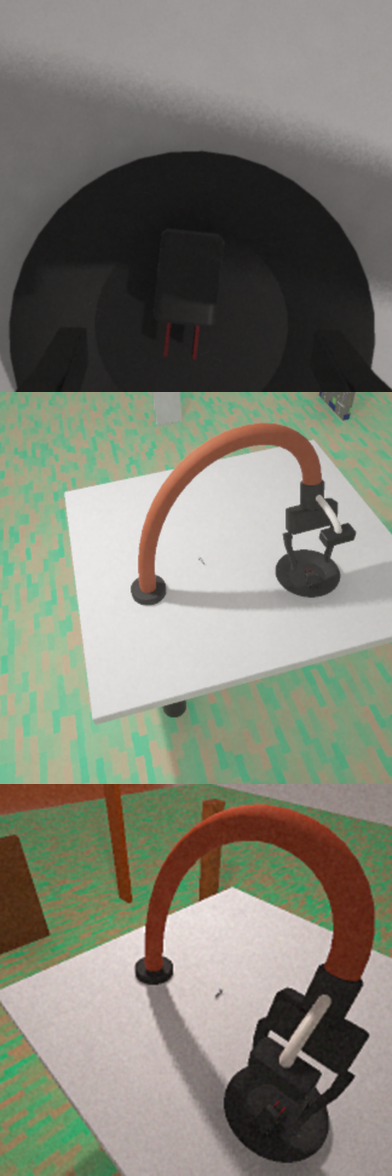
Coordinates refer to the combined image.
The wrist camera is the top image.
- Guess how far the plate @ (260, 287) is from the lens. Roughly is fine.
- 0.18 m.
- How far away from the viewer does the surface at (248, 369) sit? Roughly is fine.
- 0.18 m.
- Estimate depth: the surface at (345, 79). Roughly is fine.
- 0.19 m.
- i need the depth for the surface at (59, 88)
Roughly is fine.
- 0.18 m.
